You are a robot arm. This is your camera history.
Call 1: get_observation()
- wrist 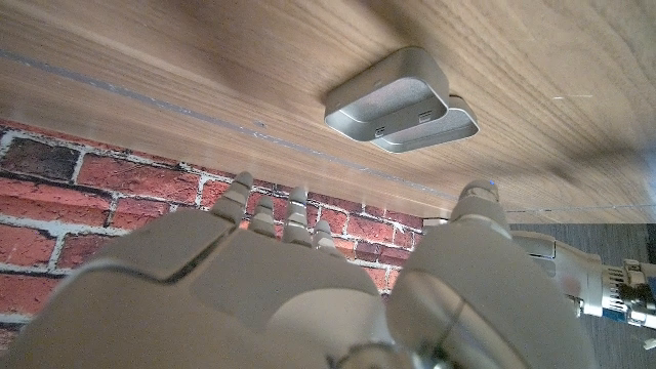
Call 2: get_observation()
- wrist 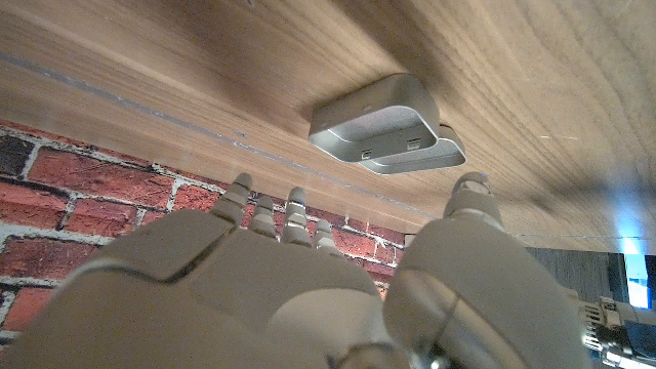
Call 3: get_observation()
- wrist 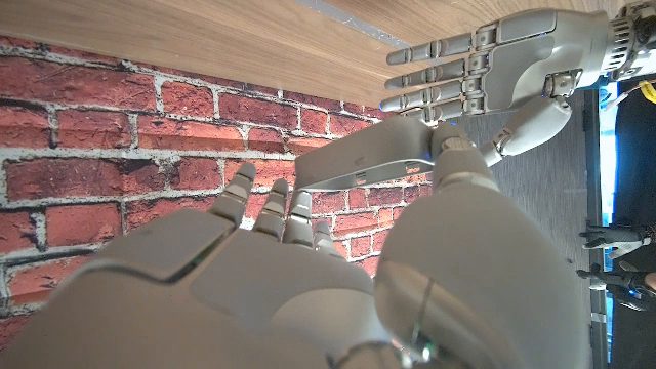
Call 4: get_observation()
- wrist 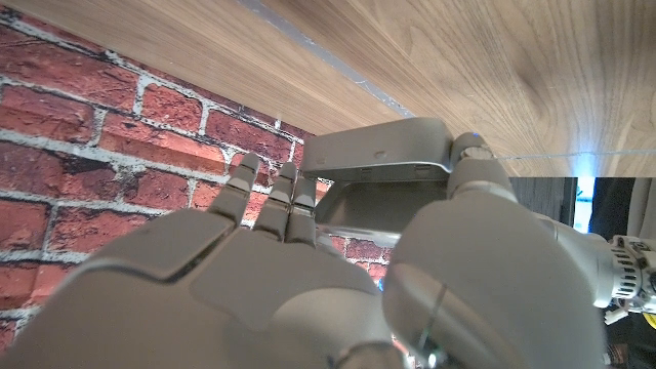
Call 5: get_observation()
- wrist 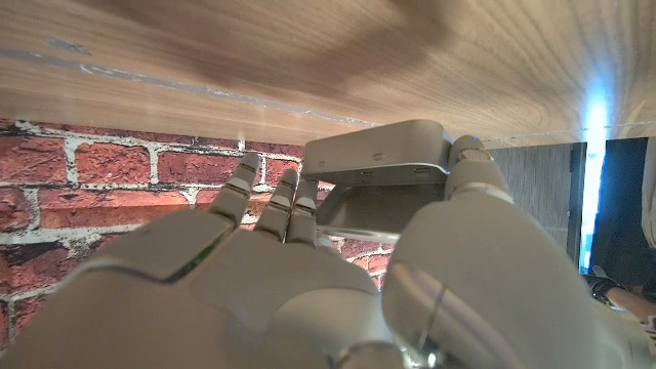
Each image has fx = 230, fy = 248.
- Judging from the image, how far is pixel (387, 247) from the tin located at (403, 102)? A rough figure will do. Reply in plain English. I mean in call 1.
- Close to 0.62m.
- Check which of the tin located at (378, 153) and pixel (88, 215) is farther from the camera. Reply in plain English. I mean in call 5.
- I'd go with pixel (88, 215).
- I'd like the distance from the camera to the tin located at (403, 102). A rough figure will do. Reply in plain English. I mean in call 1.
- The camera is 0.20m from the tin located at (403, 102).
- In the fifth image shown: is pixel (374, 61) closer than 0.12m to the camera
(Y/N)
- N.
